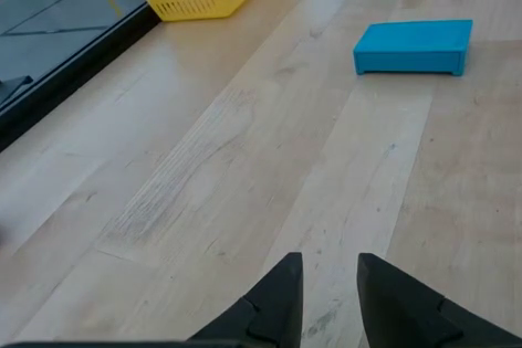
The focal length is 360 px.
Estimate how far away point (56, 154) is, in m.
0.250
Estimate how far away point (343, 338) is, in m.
0.120
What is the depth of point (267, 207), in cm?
16.8
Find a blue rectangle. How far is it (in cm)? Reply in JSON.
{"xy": [414, 49], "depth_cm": 19.8}
